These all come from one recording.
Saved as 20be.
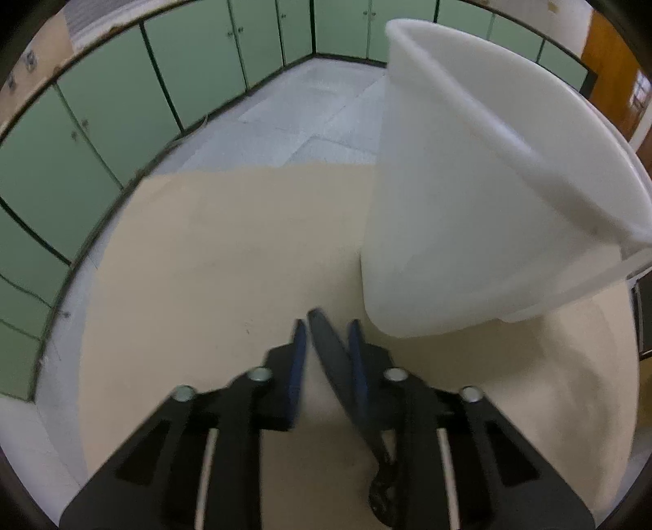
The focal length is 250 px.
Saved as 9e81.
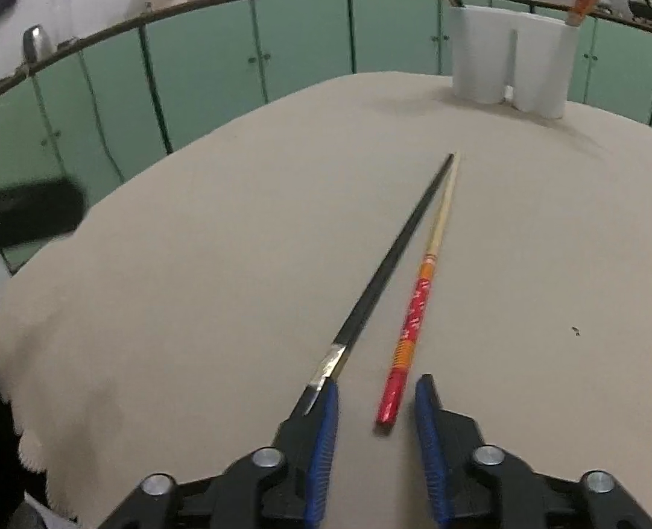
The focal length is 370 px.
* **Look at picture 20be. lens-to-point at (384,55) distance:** 53.2 inches
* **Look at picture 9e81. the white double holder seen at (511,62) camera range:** 13.8 inches
